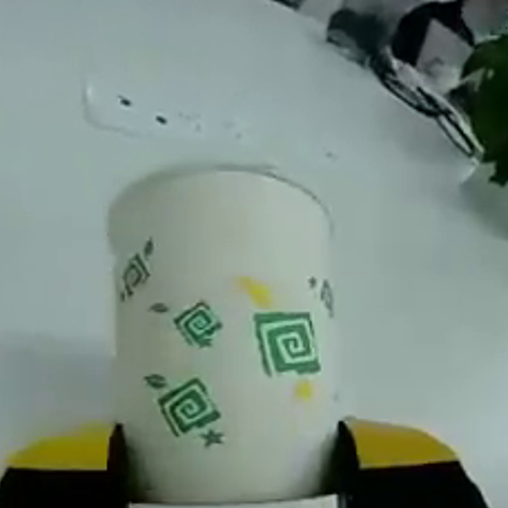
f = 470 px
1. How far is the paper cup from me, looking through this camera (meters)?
Its depth is about 0.094 m.
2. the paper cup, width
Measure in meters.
Probably around 0.051 m.
